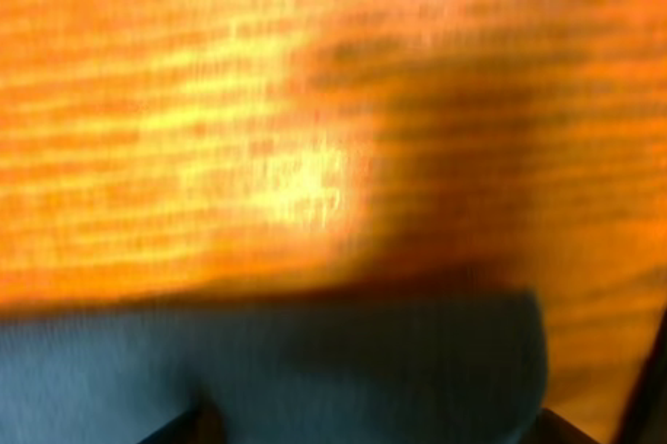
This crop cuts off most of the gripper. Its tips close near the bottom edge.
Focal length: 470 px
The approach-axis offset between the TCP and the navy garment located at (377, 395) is 0.006 meters.
